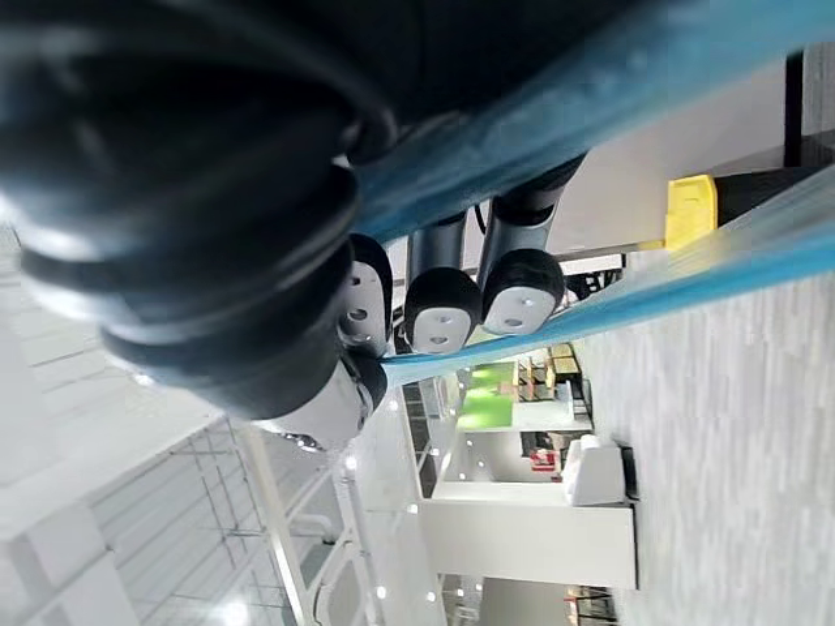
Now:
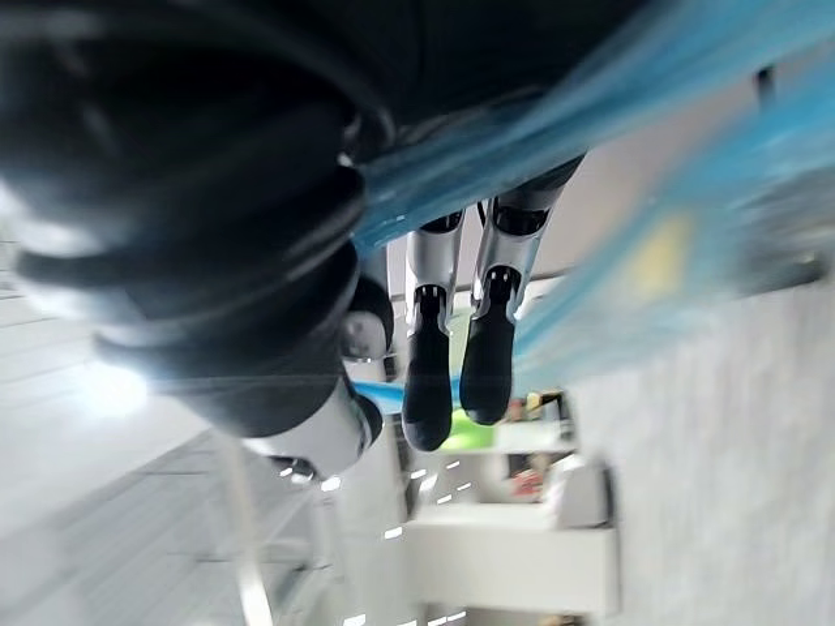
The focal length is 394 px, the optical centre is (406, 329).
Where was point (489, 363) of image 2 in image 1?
moved
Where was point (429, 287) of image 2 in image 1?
moved
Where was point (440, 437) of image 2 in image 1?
moved
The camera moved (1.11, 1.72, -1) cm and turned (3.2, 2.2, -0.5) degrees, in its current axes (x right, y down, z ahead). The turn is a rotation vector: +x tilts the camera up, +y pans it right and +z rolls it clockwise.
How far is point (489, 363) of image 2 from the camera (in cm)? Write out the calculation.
In image 1: it moved, so can't triangulate
Estimated depth ≈ 13.4 cm
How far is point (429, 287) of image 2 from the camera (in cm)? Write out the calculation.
In image 1: it moved, so can't triangulate
Estimated depth ≈ 14.8 cm
